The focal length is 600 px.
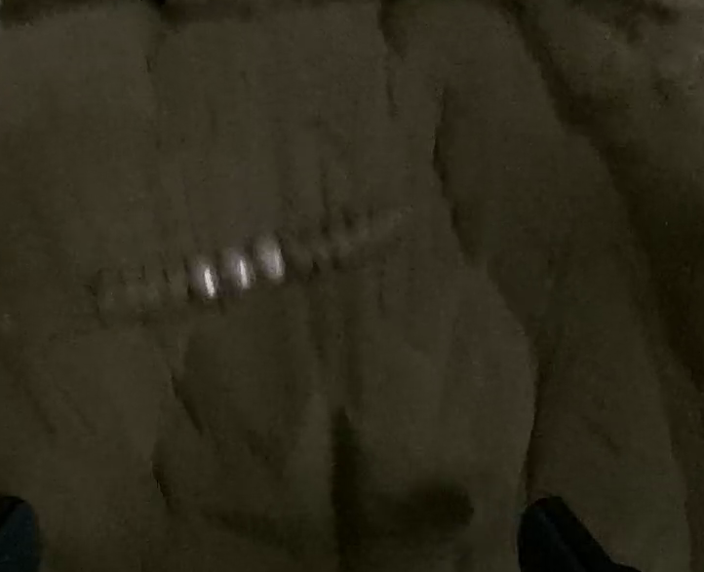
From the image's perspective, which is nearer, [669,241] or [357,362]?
[357,362]

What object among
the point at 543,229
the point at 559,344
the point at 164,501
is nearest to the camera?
the point at 164,501

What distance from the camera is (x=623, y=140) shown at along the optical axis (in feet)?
0.680

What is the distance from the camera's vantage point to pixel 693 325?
16.5 centimetres

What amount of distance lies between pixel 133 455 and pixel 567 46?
0.237 m

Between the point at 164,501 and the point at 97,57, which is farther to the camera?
the point at 97,57

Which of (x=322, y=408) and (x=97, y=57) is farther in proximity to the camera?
(x=97, y=57)

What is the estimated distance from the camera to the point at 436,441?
14.1 cm

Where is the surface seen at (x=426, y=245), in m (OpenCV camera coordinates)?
(0.022, -0.012, 0.173)

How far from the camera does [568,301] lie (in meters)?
0.167

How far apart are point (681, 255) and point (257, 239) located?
0.136 meters

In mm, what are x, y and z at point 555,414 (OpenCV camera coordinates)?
(54, 32, 149)

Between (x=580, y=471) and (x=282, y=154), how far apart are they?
0.131m

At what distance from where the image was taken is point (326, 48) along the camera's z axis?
0.231 meters

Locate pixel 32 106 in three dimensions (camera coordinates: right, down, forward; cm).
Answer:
(-12.5, -7.4, 20.9)

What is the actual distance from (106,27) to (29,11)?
0.054 metres

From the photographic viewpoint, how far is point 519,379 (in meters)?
0.152

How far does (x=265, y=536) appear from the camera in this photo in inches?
5.15

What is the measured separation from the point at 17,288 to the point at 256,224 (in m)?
0.076

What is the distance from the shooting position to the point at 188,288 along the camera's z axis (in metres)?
0.163

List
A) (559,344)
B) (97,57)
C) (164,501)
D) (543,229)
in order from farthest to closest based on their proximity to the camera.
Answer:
(97,57)
(543,229)
(559,344)
(164,501)

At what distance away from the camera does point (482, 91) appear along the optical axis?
221 mm
